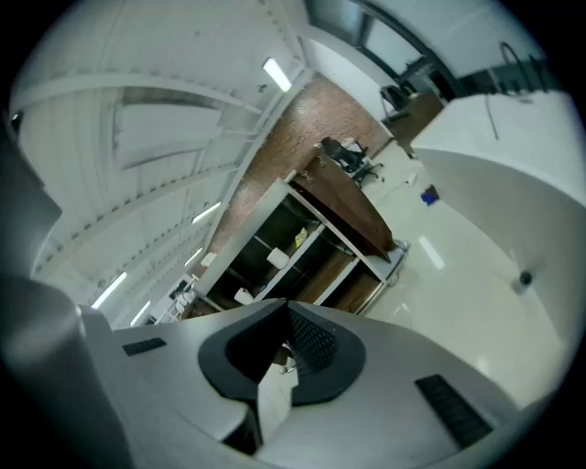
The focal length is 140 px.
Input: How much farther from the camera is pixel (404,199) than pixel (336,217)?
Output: About 21 in
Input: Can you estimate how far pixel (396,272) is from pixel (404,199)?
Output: About 38 in
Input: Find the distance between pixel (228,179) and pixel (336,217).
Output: About 171 in
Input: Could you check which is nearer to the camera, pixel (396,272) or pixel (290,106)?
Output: Pixel (396,272)
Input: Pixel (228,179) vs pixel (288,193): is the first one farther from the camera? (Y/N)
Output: Y
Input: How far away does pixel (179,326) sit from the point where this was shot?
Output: About 2 in
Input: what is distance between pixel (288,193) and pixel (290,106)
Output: About 145 in
